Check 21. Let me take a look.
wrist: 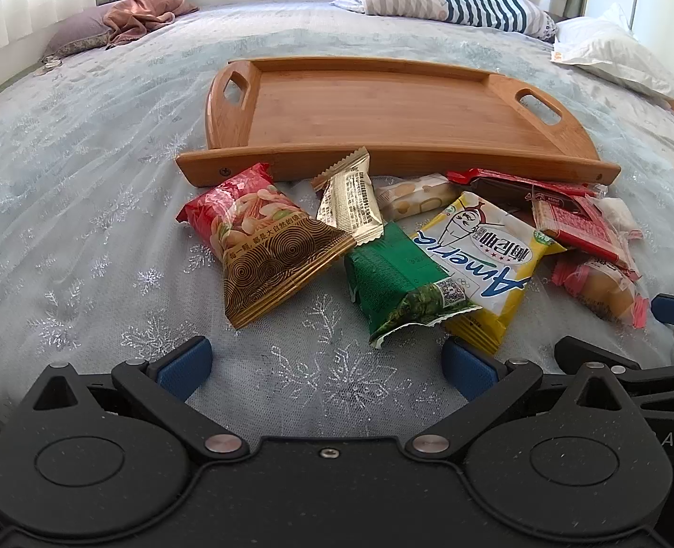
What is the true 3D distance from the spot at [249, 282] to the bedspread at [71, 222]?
Close to 15.4 cm.
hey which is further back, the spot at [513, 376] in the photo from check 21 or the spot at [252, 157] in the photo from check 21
The spot at [252, 157] in the photo from check 21 is deeper.
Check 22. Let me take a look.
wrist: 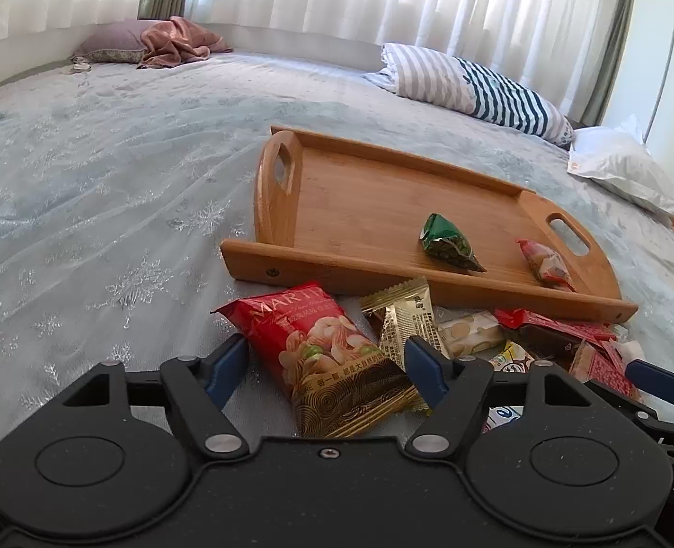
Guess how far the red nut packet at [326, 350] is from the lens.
Maybe 14.3 cm.
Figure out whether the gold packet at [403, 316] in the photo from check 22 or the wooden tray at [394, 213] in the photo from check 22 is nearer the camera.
The gold packet, it seems.
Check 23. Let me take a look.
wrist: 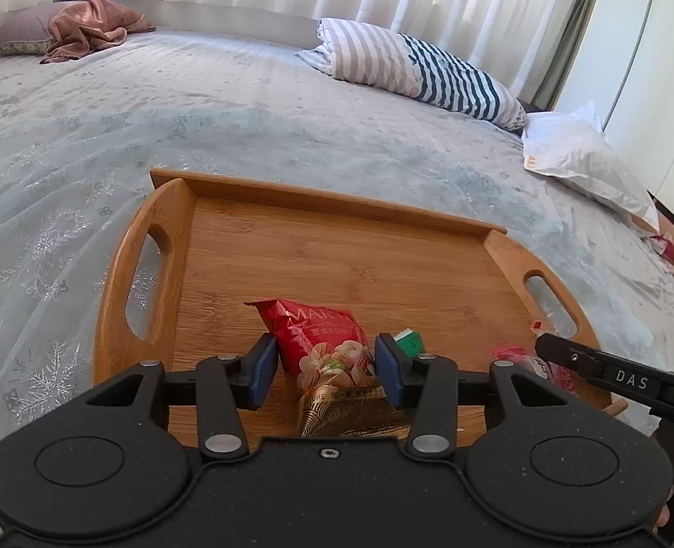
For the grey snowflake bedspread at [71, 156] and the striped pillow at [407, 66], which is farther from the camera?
It would be the striped pillow.
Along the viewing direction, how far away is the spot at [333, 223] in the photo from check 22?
Roughly 27.4 cm from the viewpoint.
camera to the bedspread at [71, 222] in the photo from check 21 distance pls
I'd estimate 19.0 cm.
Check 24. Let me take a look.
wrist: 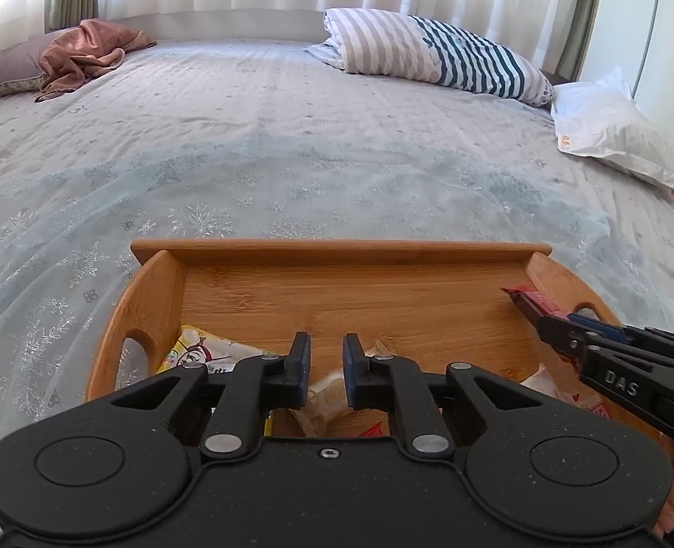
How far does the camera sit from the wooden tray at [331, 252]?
The camera is 26.2 cm from the wooden tray at [331, 252].
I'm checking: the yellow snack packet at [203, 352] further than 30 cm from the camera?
nope
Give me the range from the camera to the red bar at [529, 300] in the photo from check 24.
The depth is 23.5 cm.
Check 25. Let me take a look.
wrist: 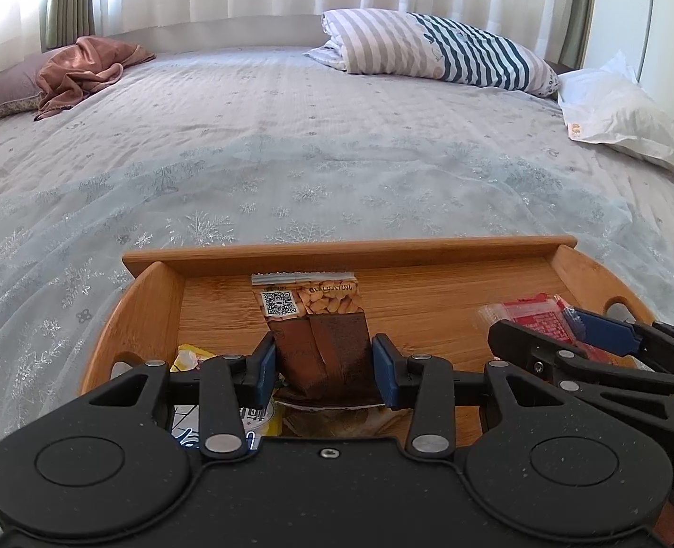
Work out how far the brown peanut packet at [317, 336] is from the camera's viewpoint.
Maybe 14.4 cm.
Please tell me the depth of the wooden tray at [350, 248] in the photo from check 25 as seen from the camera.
Looks like 23.8 cm.
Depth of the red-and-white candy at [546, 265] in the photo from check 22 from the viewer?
Its depth is about 26.7 cm.
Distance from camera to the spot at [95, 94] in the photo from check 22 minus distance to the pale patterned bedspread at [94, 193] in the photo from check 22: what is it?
About 21.7 cm further away.
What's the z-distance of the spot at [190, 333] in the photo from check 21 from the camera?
That's 14.8 cm.
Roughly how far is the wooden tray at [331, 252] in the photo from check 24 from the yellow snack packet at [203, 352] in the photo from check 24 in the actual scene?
Close to 12.3 cm.
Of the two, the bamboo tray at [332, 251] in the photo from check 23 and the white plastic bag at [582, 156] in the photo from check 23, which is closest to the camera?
Looks like the bamboo tray.
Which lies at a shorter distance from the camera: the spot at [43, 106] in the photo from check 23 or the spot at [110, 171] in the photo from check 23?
The closer one is the spot at [110, 171] in the photo from check 23.
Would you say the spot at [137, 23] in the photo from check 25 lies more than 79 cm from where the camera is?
yep
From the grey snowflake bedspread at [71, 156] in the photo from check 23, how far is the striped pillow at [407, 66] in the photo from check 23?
Close to 108.6 cm.
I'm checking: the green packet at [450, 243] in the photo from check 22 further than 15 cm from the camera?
yep
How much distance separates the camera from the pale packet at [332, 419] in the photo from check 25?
14.5 cm.
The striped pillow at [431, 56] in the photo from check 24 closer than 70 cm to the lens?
nope
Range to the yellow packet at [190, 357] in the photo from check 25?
Roughly 16.8 cm from the viewpoint.
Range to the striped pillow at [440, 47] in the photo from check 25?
The camera is 91.5 cm from the striped pillow at [440, 47] in the photo from check 25.
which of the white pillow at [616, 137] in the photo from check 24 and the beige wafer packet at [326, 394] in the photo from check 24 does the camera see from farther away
The white pillow is further.
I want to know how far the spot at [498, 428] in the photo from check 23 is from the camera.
That's 6.2 cm.
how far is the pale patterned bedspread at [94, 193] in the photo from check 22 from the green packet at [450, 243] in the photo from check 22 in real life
28.3 cm
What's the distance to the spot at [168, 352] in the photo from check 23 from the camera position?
I'd say 16.4 cm.
